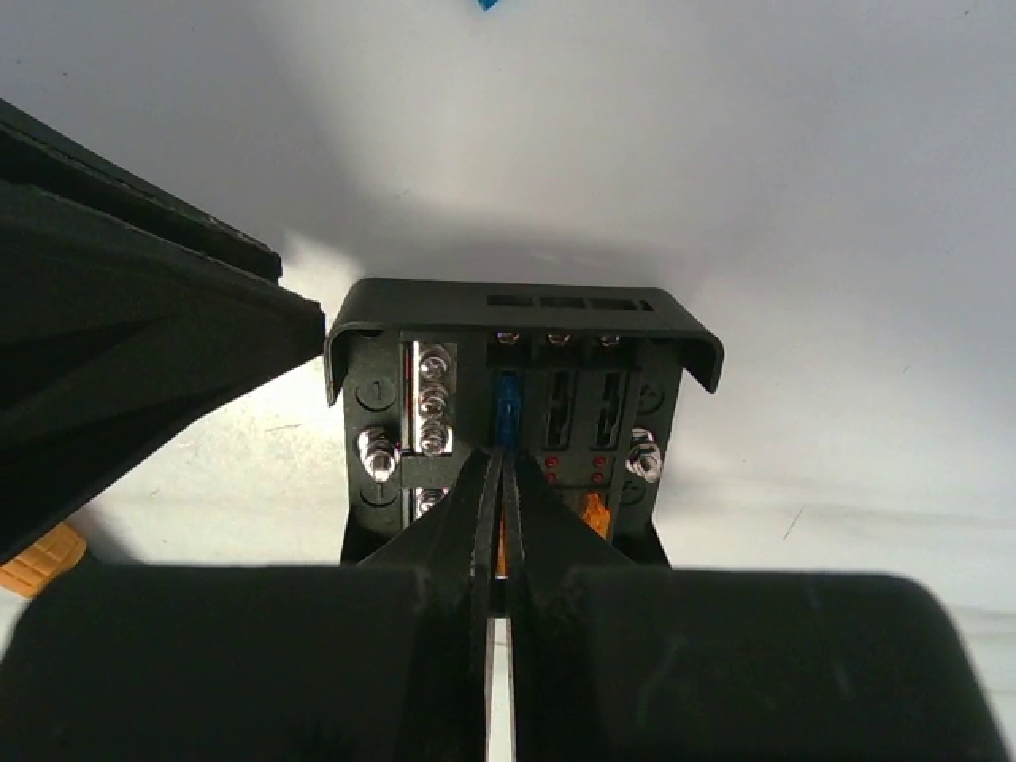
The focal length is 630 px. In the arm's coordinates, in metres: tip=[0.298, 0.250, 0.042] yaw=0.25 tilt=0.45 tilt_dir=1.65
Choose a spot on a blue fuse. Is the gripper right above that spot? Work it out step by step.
Blue fuse: at (510, 397)
Spot straight below the gripper: (484, 401)
Gap right in the image ≈ 0.006 m
Gap up in the image ≈ 0.015 m
Image right, in the arm's axes = (cos(yaw), sin(yaw)) = (cos(0.25), sin(0.25)) = (0.969, 0.247)
Image up, in the arm's axes = (-sin(yaw), cos(yaw)) = (-0.247, 0.969)
Move = gap right × image right + gap up × image up = 0.006 × (0.969, 0.247) + 0.015 × (-0.247, 0.969) = (0.002, 0.016) m
Goal = tip + move = (0.298, 0.250) + (0.002, 0.016) = (0.300, 0.266) m
Distance to move = √(0.002² + 0.016²) = 0.016 m
Lined up (within 0.02 m)? 0.016 < 0.02, so yes
